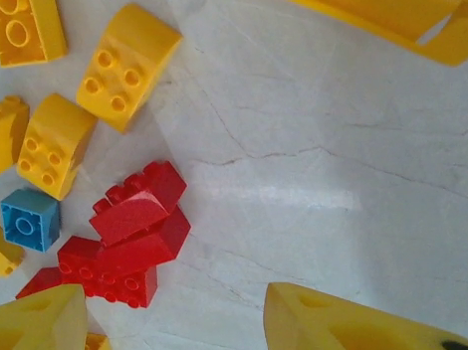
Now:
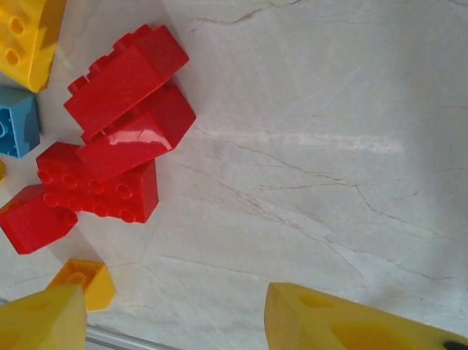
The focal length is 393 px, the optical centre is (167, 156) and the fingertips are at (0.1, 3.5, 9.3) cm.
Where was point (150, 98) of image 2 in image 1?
[158, 222]
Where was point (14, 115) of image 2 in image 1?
[43, 219]
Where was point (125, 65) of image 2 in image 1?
[141, 199]
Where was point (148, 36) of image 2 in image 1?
[158, 178]
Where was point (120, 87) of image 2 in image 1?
[136, 213]
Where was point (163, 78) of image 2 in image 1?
[169, 209]
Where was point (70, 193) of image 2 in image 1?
[85, 282]
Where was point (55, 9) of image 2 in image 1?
[83, 144]
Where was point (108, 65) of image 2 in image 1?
[127, 198]
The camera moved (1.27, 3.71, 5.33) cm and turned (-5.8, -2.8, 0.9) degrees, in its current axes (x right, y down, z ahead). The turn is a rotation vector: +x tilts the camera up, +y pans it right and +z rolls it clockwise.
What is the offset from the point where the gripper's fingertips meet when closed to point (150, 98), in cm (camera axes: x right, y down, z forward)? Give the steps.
Match in image 1: (158, 222)
Lens distortion: small
Without the rotation = (158, 222) rotated by (5.8, 2.8, -0.9) degrees = (178, 182)
Disparity in y = 182 - 98 = 84 px
Pixels from centre = 182 - 156 = 26 px
Depth = (focal length * move down - pixels from centre * move ahead) / disparity = (393 * 3.71 - 26 * 5.33) / 84 = (1458.03 - 138.58) / 84 = 1319.45 / 84 = 15.7 cm
Right of the camera = (x - centre x) * depth / focal length = (150 - 167) * 15.7 / 393 = -0.7 cm
Down from the camera = (y - centre y) * depth / focal length = (98 - 156) * 15.7 / 393 = -2.3 cm
From the fingertips = (right, down, depth) - fingertips = (-0.7, -2.3, 15.7) - (0.1, 3.5, 9.3) = (-0.8, -5.8, 6.4) cm
Between the fingers? no
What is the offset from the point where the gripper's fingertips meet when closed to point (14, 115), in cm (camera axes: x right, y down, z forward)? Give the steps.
Match in image 1: (43, 219)
Lens distortion: small
Without the rotation = (43, 219) rotated by (5.8, 2.8, -0.9) degrees = (66, 180)
Disparity in y = 180 - 115 = 65 px
Pixels from centre = 180 - 156 = 24 px
Depth = (focal length * move down - pixels from centre * move ahead) / disparity = (393 * 3.71 - 24 * 5.33) / 65 = (1458.03 - 127.92) / 65 = 1330.11 / 65 = 20.5 cm
Right of the camera = (x - centre x) * depth / focal length = (14 - 167) * 20.5 / 393 = -8.0 cm
Down from the camera = (y - centre y) * depth / focal length = (115 - 156) * 20.5 / 393 = -2.1 cm
From the fingertips = (right, down, depth) - fingertips = (-8.0, -2.1, 20.5) - (0.1, 3.5, 9.3) = (-8.1, -5.6, 11.2) cm
Between the fingers? no
